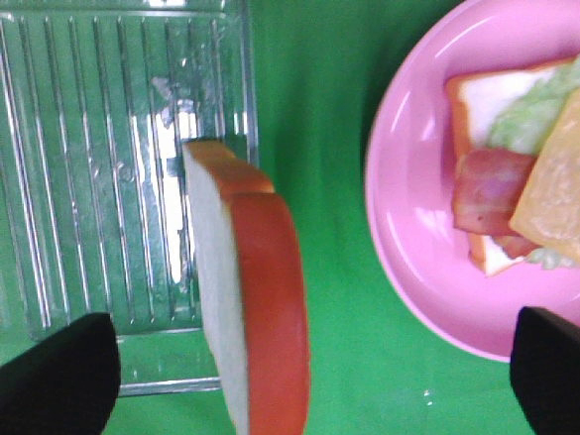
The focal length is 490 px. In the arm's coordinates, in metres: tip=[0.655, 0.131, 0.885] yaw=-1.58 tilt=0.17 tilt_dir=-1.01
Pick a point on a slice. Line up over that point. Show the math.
Slice: pixel (245, 240)
Spot straight below the gripper: (303, 305)
Error right in the picture ~ -0.016 m
Error up in the picture ~ 0.018 m
Picture right, in the arm's axes = (cos(yaw), sin(yaw)) = (cos(-1.58), sin(-1.58)) = (-0.009, -1.000)
Picture up, in the arm's axes = (-sin(yaw), cos(yaw)) = (1.000, -0.009)
Move = error right * picture right + error up * picture up = -0.016 * (-0.009, -1.000) + 0.018 * (1.000, -0.009) = (0.018, 0.016) m
Goal = tip + move = (0.655, 0.131) + (0.018, 0.016) = (0.673, 0.147) m
Distance to move = sqrt(0.018**2 + 0.016**2) = 0.024 m
Lined up before moving (within 0.02 m)? 0.024 >= 0.02, so no
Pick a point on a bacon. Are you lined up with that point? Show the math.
Bacon: pixel (492, 175)
Spot straight below the gripper: (303, 305)
Error right in the picture ~ 0.110 m
Error up in the picture ~ 0.018 m
Picture right, in the arm's axes = (cos(yaw), sin(yaw)) = (cos(-1.58), sin(-1.58)) = (-0.009, -1.000)
Picture up, in the arm's axes = (-sin(yaw), cos(yaw)) = (1.000, -0.009)
Move = error right * picture right + error up * picture up = 0.110 * (-0.009, -1.000) + 0.018 * (1.000, -0.009) = (0.017, -0.110) m
Goal = tip + move = (0.655, 0.131) + (0.017, -0.110) = (0.672, 0.021) m
Distance to move = sqrt(0.017**2 + (-0.110)**2) = 0.111 m
Lined up (within 0.02 m)? 0.111 >= 0.02, so no
